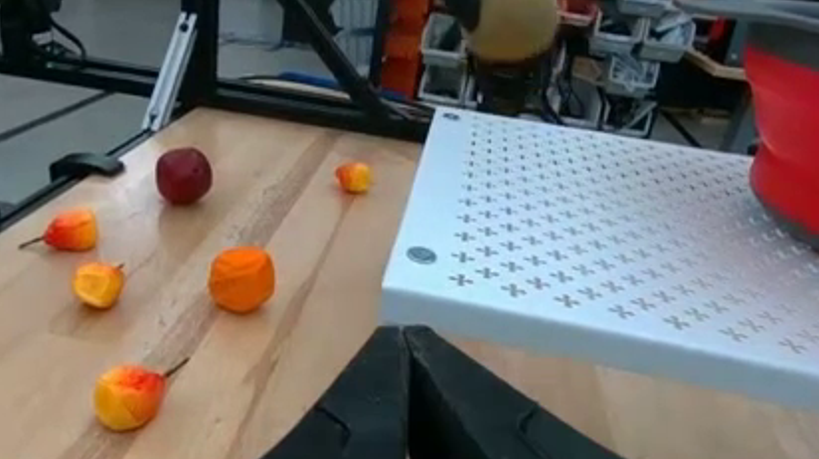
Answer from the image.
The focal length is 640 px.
The estimated width of the red apple located at column 185, row 177 is 4.5cm.
